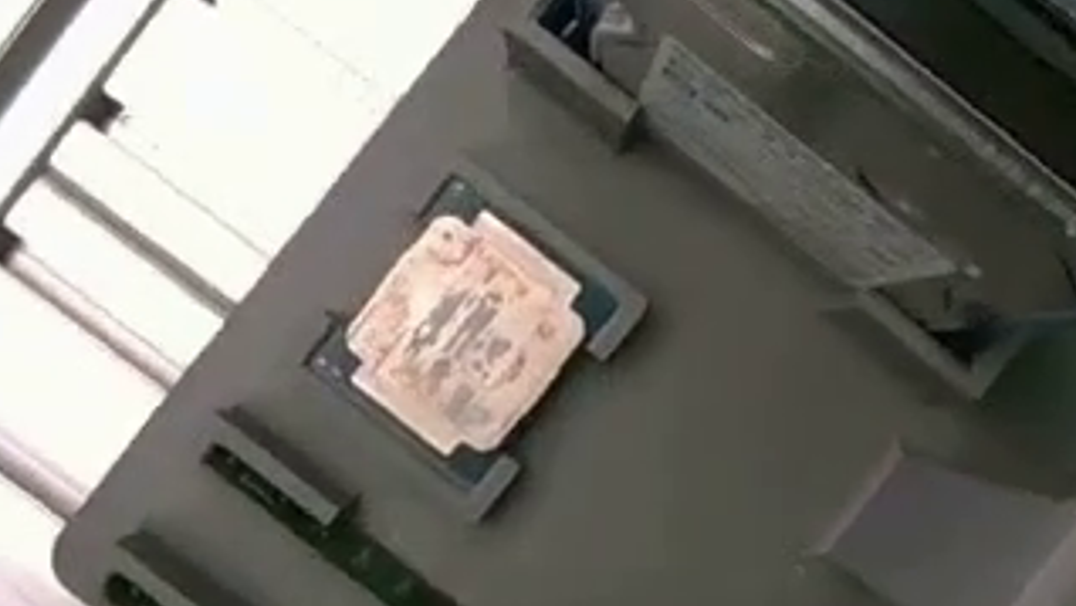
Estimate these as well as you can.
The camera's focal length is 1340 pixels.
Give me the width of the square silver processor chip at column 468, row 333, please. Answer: About 4.4 cm
